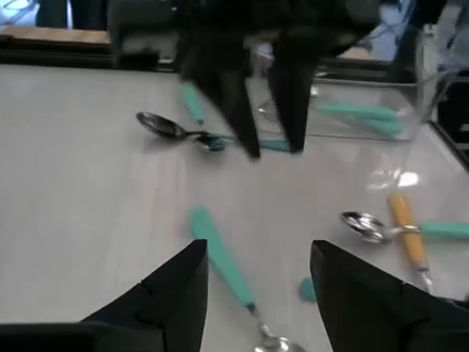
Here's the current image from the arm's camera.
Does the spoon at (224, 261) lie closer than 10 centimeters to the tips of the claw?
no
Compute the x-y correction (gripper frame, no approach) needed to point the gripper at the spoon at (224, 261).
left: 1.4 centimeters and down: 10.1 centimeters
